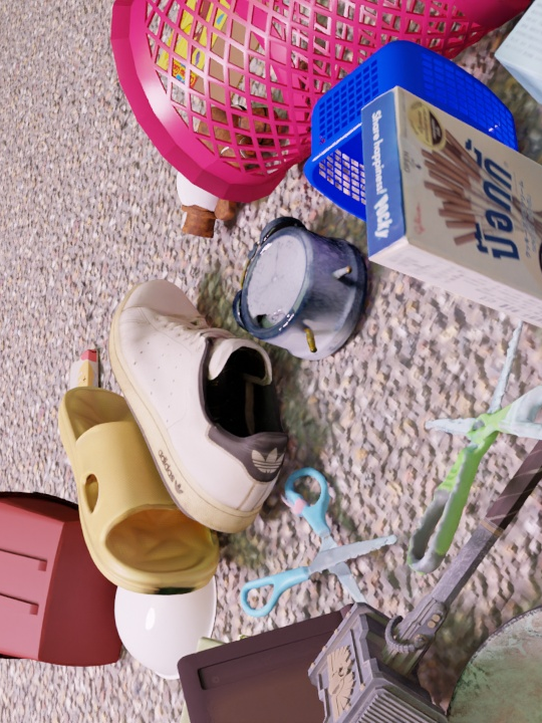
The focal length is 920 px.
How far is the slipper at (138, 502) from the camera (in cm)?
72.3
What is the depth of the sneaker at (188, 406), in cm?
68.6
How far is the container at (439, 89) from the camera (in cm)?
53.9
